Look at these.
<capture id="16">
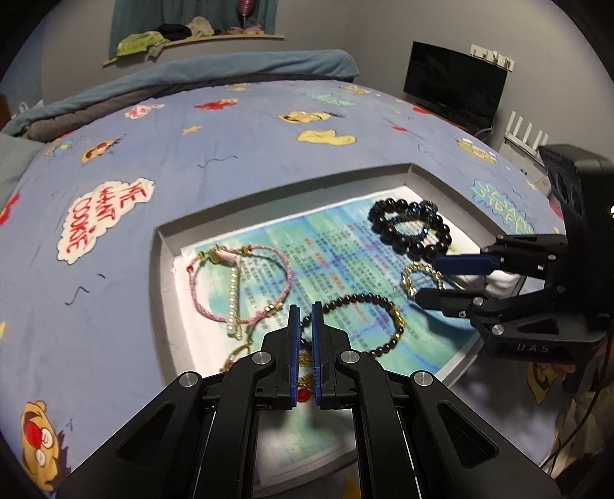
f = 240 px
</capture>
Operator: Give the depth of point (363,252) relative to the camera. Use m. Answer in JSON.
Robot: {"estimate_m": 0.200}
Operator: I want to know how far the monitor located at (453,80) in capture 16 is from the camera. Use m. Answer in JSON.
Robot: {"estimate_m": 0.961}
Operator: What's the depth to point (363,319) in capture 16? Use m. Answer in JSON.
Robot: {"estimate_m": 0.155}
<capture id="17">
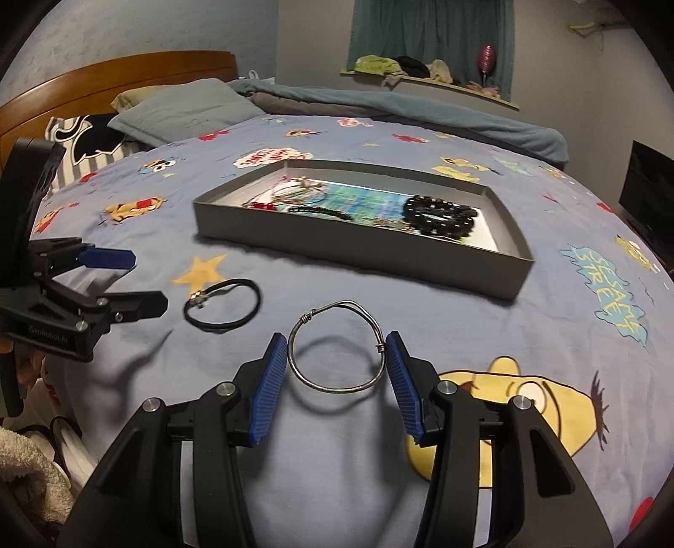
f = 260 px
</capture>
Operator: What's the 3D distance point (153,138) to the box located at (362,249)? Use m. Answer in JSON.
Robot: {"estimate_m": 0.919}
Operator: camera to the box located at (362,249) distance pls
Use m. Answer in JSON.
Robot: {"estimate_m": 0.180}
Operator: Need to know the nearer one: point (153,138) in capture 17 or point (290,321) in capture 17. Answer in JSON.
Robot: {"estimate": "point (290,321) in capture 17"}
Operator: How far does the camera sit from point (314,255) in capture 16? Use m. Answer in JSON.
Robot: {"estimate_m": 0.193}
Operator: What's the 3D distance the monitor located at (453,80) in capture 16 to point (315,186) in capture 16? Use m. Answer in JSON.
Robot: {"estimate_m": 1.555}
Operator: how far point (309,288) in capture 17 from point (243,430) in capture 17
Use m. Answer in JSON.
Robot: {"estimate_m": 0.123}
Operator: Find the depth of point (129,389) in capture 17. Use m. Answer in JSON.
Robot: {"estimate_m": 0.120}
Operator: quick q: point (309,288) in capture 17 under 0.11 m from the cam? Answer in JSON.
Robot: {"estimate": false}
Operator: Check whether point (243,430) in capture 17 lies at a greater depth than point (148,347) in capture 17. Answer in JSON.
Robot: {"estimate": false}
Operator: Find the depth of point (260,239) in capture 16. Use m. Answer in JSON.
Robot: {"estimate_m": 0.201}
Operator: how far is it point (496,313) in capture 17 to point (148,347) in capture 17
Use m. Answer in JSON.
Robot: {"estimate_m": 0.248}
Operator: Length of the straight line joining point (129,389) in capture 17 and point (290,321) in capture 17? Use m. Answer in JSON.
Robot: {"estimate_m": 0.124}
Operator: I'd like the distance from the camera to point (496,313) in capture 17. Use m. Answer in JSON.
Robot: {"estimate_m": 0.153}
